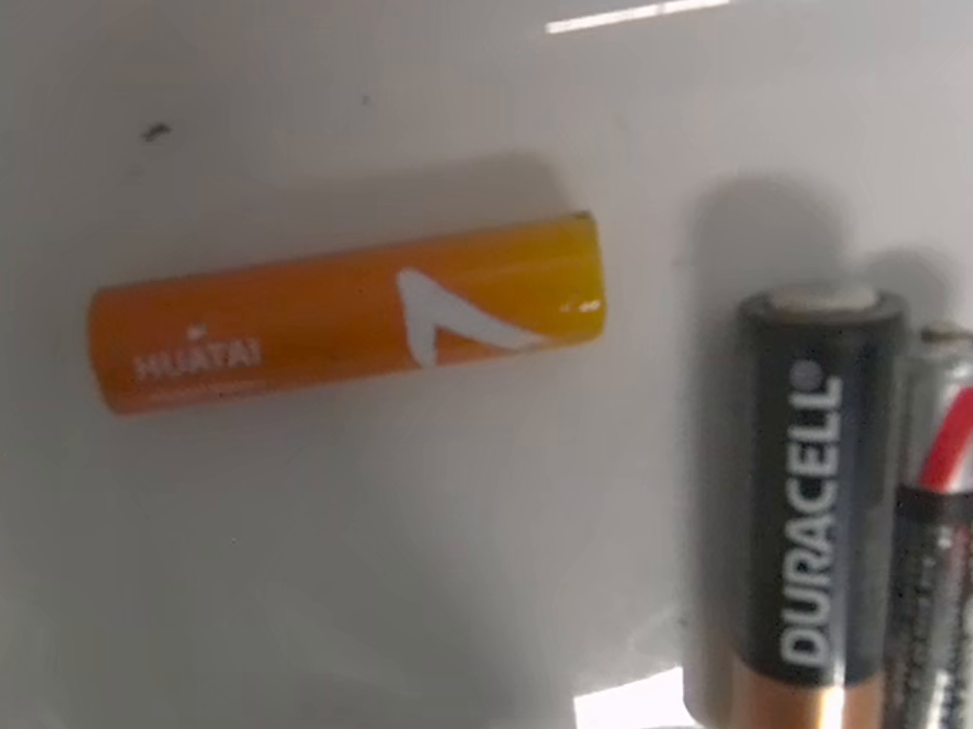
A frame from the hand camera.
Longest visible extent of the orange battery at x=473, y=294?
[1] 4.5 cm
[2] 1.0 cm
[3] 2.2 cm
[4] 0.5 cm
1
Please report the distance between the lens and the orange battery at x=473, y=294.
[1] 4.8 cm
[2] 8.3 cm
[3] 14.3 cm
2
